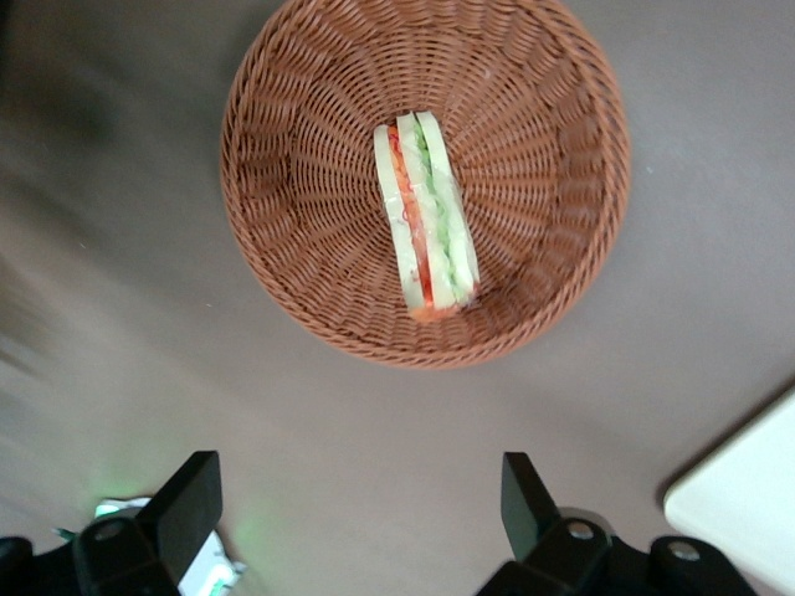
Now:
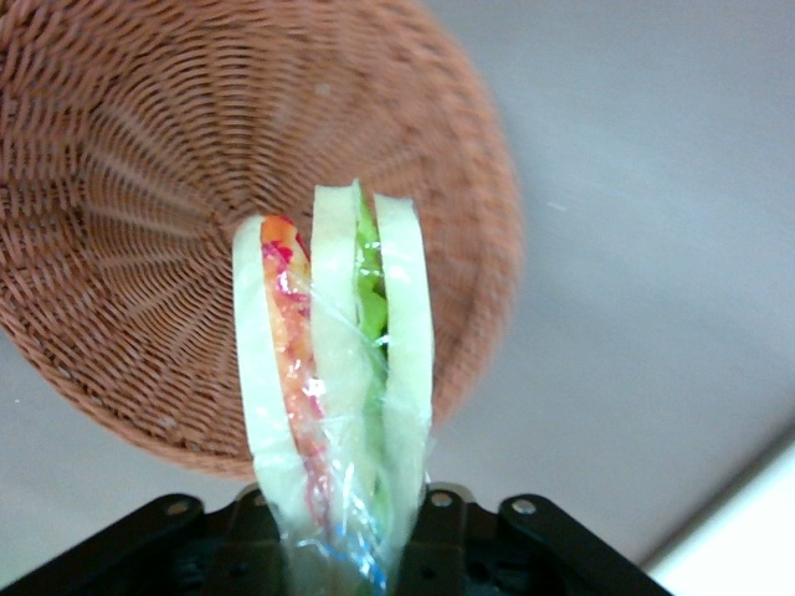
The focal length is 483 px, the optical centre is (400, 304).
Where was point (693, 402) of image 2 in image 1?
[744, 334]
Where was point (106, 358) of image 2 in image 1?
[297, 268]
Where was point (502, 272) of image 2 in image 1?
[614, 213]
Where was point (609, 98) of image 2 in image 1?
[701, 89]
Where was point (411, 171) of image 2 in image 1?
[546, 138]
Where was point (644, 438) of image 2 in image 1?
[700, 362]
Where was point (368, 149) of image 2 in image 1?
[514, 120]
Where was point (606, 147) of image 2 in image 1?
[695, 126]
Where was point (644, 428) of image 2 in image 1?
[701, 354]
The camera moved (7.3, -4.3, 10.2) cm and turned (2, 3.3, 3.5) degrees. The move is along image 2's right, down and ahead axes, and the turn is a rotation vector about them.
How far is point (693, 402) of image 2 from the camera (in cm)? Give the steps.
Same point in image 1: (744, 334)
Lens distortion: small
With the camera's turn undone = (744, 334) rotated by (-2, -3.3, -3.5) degrees = (706, 330)
Shift in y = 330 − 402 = -72 px
Pixels from centre = 330 − 304 = 26 px
Depth = (focal length × move down − pixels from centre × move ahead) ÷ shift = (483 × (-4.3) − 26 × 10.2) ÷ (-72) = (-2076.9 − 265.2) ÷ (-72) = -2342.1 ÷ (-72) = 32.5 cm
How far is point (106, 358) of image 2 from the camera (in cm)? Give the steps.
Same point in image 1: (297, 268)
Lens distortion: small
With the camera's turn undone = (297, 268) rotated by (-2, -3.3, -3.5) degrees = (266, 292)
Shift in x = 266 − 106 = 160 px
Pixels from centre = 266 − 400 = -134 px
Depth = (focal length × move right − pixels from centre × move ahead) ÷ shift = (483 × 7.3 − (-134) × 10.2) ÷ 160 = (3525.9 − (-1366.8)) ÷ 160 = 4892.7 ÷ 160 = 30.6 cm
